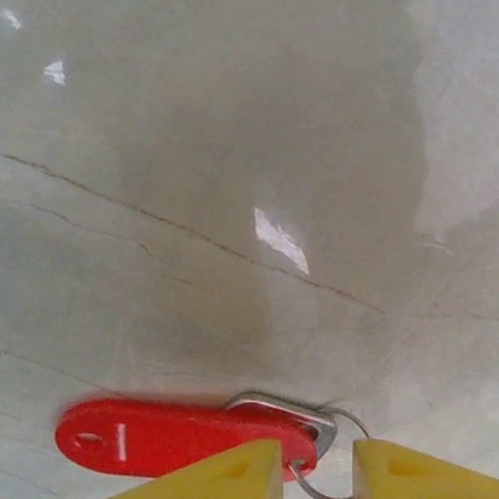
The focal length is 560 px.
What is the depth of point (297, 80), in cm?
6.5
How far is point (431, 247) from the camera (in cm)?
8.4
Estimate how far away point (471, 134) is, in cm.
7.2
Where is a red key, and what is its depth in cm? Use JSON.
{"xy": [171, 434], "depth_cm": 10.3}
